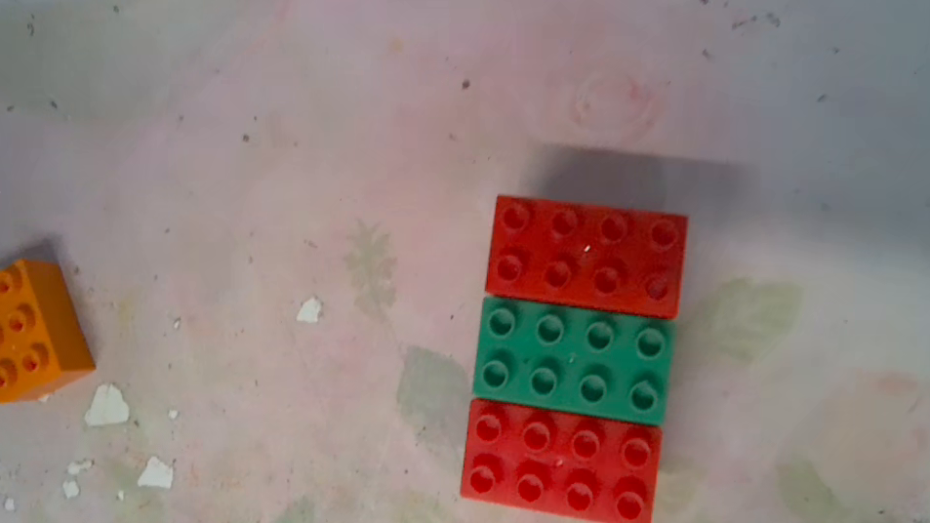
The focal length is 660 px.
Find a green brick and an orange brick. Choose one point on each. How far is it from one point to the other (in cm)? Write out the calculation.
Green brick: at (561, 359), depth ≈ 21.8 cm
Orange brick: at (27, 335), depth ≈ 27.2 cm
Gap in the image plane ≈ 21.5 cm
Depth gap = 27.2 − 21.8 = 5.4 cm
Distance = √(gap in the image plane² + depth gap²) = √(21.5² + 5.4²) = 22.2 cm
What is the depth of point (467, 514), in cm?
26.2
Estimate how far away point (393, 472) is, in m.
0.266
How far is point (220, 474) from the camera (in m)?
0.279
